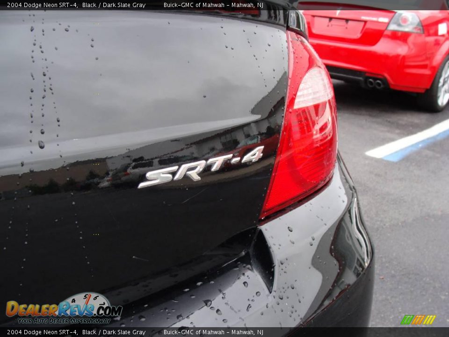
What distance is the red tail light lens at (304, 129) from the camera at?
133.7 cm
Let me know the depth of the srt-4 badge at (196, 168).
119.4 cm
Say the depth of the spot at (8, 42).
113.5 cm
